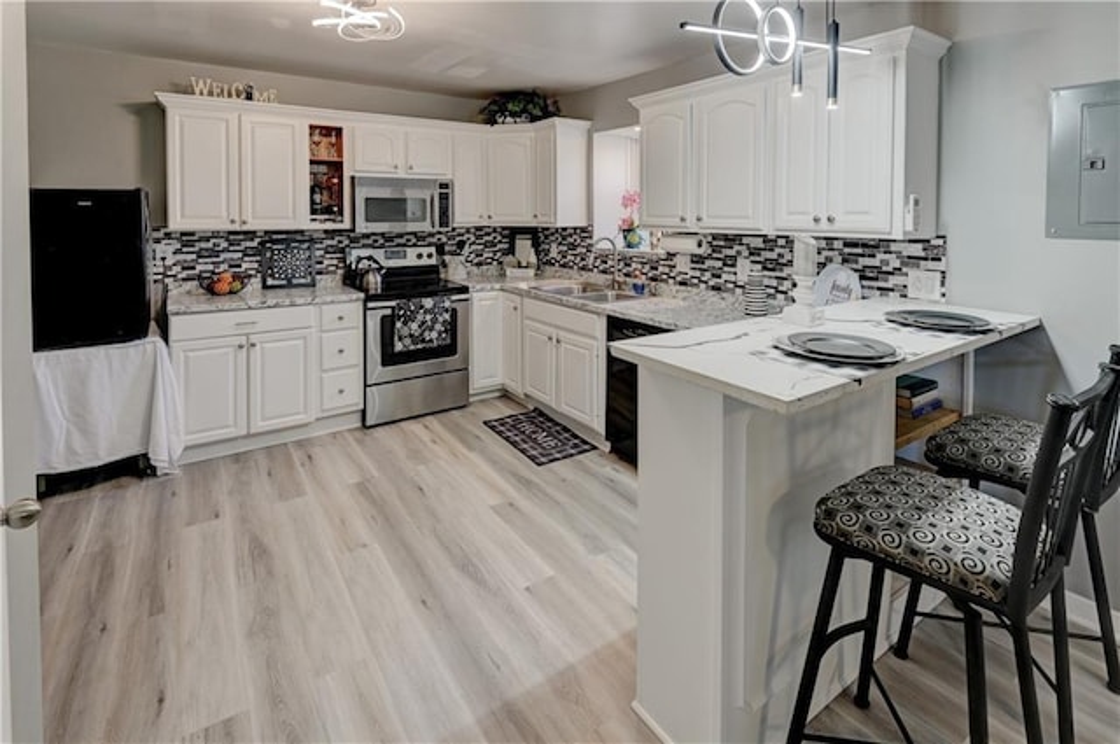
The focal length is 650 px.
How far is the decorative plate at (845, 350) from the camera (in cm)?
175.9
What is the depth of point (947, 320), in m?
2.242
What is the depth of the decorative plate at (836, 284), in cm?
307.2
